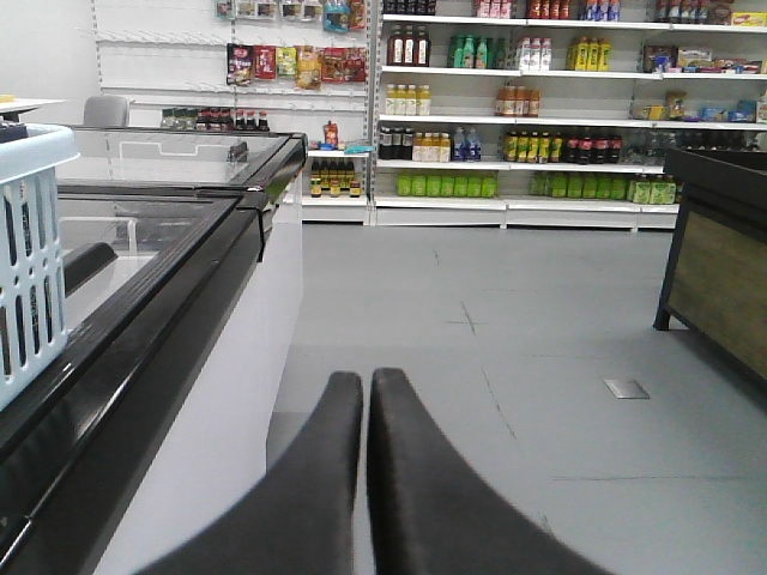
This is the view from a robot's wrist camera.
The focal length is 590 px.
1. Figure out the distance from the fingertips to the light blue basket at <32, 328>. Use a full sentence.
Measured from the fingertips, the light blue basket at <32, 328> is 32.6 centimeters away.
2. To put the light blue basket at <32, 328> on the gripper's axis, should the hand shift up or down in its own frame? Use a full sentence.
In the gripper's own frame, pointing straight at the light blue basket at <32, 328> requires the gripper to move down.
